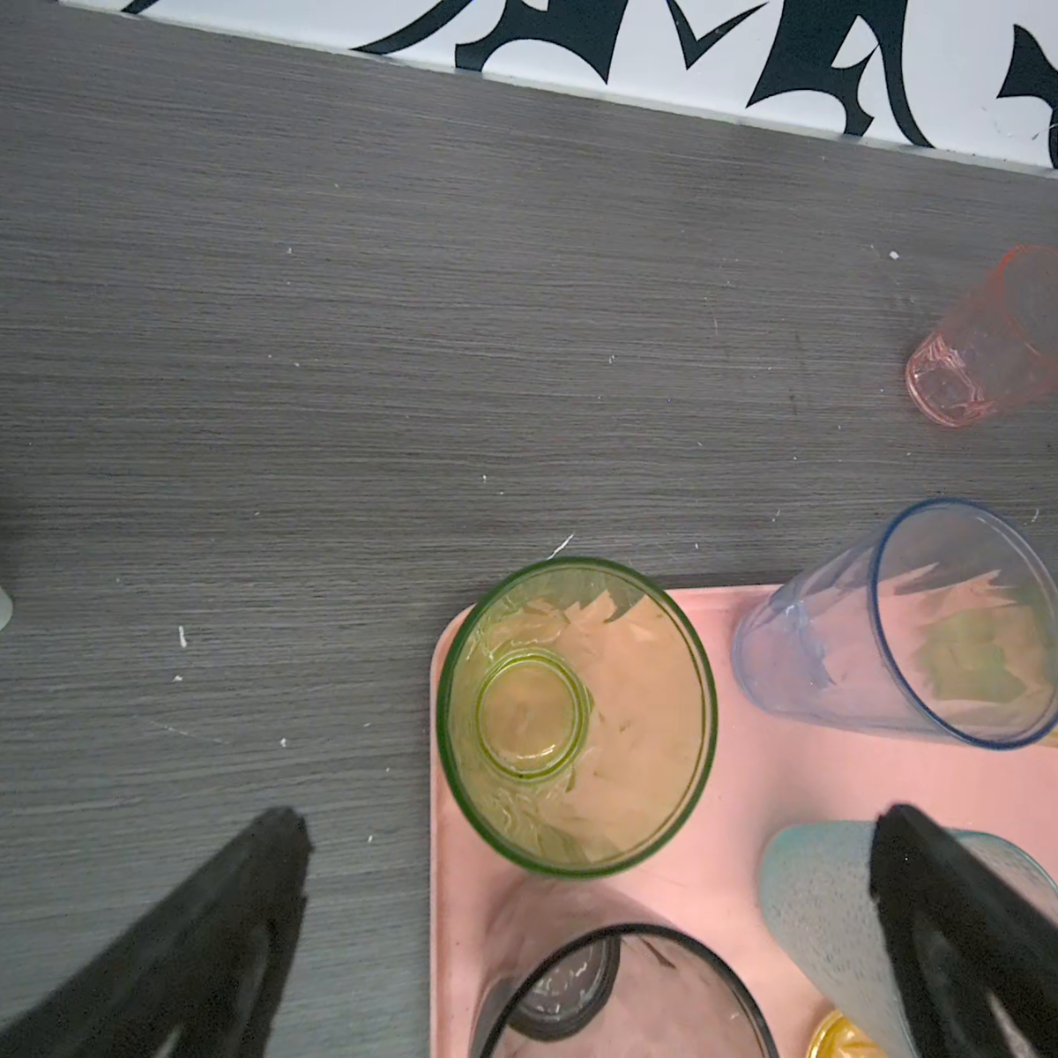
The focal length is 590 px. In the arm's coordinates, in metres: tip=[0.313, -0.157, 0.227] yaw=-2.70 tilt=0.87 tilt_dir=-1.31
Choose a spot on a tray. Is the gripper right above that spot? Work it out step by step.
Tray: pixel (795, 773)
Going straight down, the gripper lands at: (485, 791)
Gap right in the picture ≈ 0.168 m
Gap up in the picture ≈ 0.006 m
Picture right, in the arm's axes = (cos(yaw), sin(yaw)) = (cos(-2.70), sin(-2.70)) = (-0.904, -0.427)
Picture up, in the arm's axes = (-sin(yaw), cos(yaw)) = (0.427, -0.904)
Move = gap right · picture right + gap up · picture up = 0.168 · (-0.904, -0.427) + 0.006 · (0.427, -0.904) = (-0.149, -0.077) m
Goal = tip + move = (0.313, -0.157) + (-0.149, -0.077) = (0.164, -0.234) m
Length of the move = √((-0.149)² + (-0.077)²) = 0.168 m
Lined up (within 0.02 m)? 0.168 ≥ 0.02, so no
